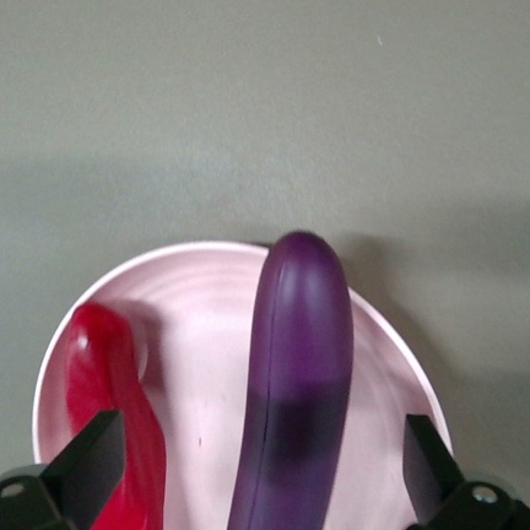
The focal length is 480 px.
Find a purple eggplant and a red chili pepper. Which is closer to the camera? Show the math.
Purple eggplant: pixel (292, 391), depth ≈ 15.7 cm
Red chili pepper: pixel (147, 465), depth ≈ 21.7 cm
Comparison: 15.7 < 21.7
Closer to the camera: purple eggplant
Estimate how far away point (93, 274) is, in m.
0.25
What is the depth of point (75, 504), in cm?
11.7
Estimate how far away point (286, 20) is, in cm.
21.1
